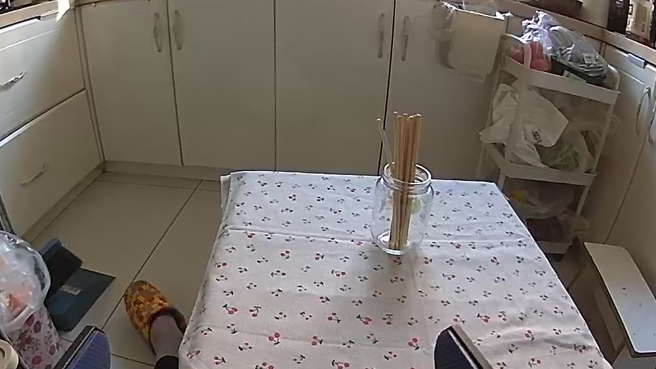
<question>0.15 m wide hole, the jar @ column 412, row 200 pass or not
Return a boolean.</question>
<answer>True</answer>
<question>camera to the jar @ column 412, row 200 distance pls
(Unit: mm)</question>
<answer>534 mm.</answer>
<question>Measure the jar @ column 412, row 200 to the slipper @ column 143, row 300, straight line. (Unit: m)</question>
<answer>0.713 m.</answer>
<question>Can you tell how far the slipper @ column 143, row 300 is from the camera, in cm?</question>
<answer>96.9 cm.</answer>
